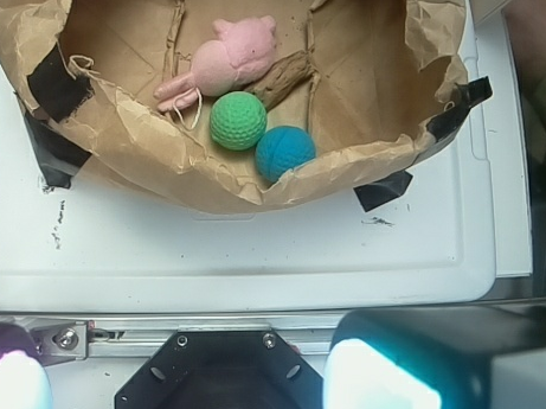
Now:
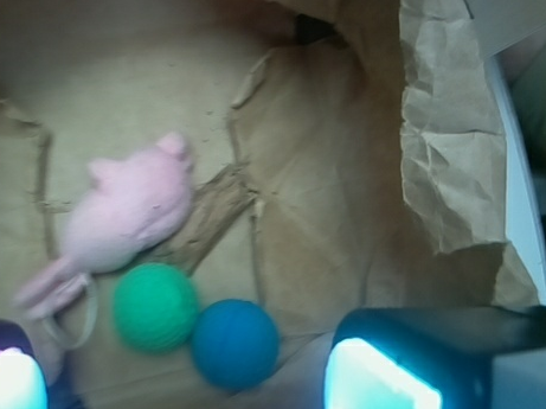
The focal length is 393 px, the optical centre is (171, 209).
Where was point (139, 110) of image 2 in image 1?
[246, 7]
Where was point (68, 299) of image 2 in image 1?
[185, 104]
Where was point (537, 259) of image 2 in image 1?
[517, 167]
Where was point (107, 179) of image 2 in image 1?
[224, 31]
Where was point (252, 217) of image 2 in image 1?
[310, 84]
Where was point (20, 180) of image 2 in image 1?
[163, 34]
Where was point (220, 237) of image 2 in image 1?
[286, 96]
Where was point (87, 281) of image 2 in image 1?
[199, 95]
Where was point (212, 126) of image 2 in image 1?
[293, 25]
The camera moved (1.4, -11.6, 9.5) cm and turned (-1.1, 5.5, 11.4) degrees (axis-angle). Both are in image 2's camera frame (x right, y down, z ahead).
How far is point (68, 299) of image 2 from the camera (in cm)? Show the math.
In image 1: (185, 104)
Lens distortion: small
With the camera's turn undone = (185, 104) rotated by (1.1, -5.5, -11.4) degrees = (125, 99)
Shift in y = 99 − 299 = -200 px
Pixels from centre = 99 − 209 = -110 px
Depth = (focal length × move down − pixels from centre × move ahead) ÷ shift = (393 × (-11.6) − (-110) × 9.5) ÷ (-200) = (-4558.8 − (-1045)) ÷ (-200) = -3513.8 ÷ (-200) = 17.6 cm
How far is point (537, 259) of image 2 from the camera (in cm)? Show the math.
In image 1: (517, 167)
Lens distortion: too large to triangulate
Estimated depth ≈ 20.7 cm
